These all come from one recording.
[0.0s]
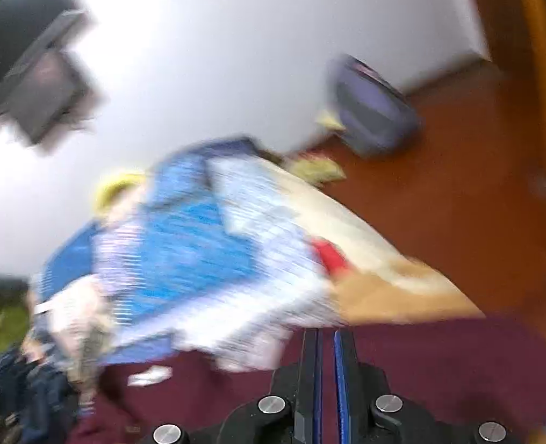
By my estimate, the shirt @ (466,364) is 22.4 centimetres from the camera.
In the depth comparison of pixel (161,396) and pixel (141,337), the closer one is pixel (161,396).
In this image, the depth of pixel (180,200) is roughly 68.7 centimetres.
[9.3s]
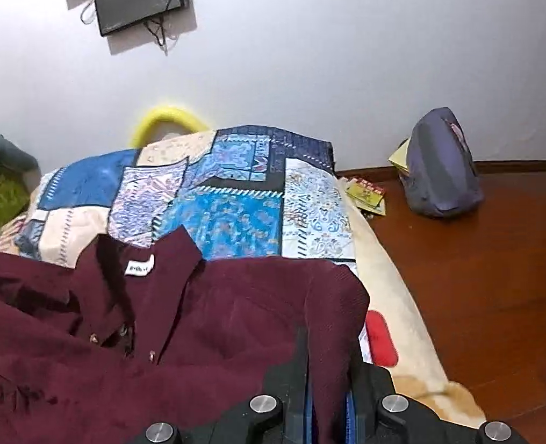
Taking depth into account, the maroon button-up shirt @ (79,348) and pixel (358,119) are 135.3 centimetres apart.
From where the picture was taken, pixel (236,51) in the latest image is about 119.5 centimetres away.
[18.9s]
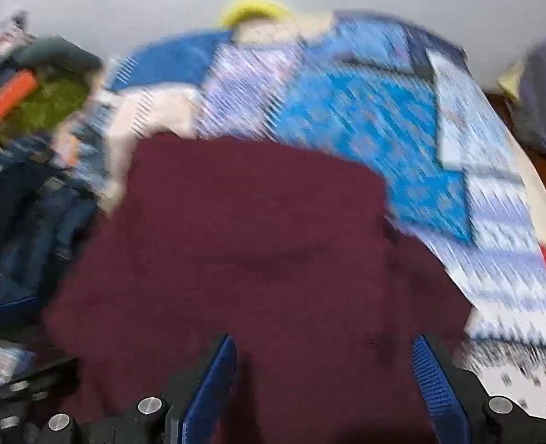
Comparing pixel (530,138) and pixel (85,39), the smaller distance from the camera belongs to pixel (530,138).
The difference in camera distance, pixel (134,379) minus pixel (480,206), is -17.4 centimetres.
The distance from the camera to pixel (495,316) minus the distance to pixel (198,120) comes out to -31.6 centimetres.
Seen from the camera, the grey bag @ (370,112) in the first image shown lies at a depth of 129.3 centimetres.
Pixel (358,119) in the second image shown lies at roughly 134.9 centimetres from the camera.
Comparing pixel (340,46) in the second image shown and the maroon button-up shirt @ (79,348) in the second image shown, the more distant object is pixel (340,46) in the second image shown.
